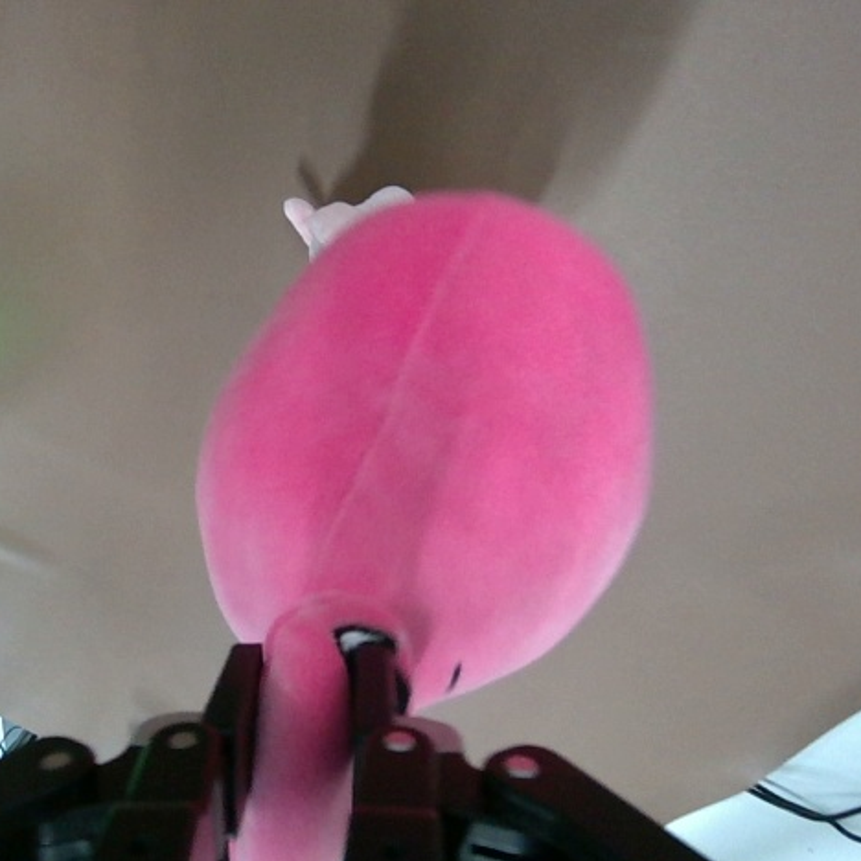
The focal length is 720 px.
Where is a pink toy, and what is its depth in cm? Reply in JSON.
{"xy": [427, 449], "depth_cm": 16.9}
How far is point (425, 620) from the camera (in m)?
0.158
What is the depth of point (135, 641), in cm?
94.7
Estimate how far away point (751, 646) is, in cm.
60.4
